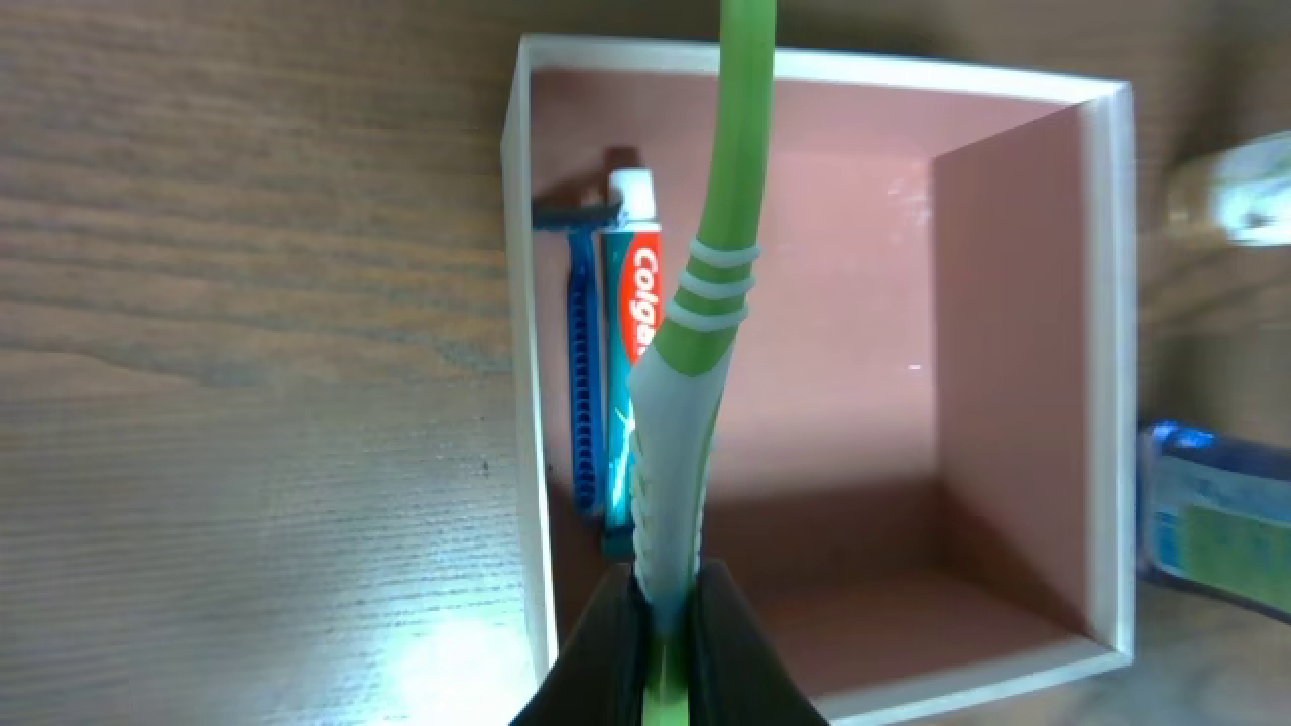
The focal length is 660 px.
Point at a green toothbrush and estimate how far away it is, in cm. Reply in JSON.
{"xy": [678, 374], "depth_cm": 7.7}
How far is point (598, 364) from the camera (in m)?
0.244
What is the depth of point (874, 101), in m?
0.204
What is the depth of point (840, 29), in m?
0.280
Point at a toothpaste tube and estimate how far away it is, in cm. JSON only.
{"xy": [634, 243], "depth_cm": 23.8}
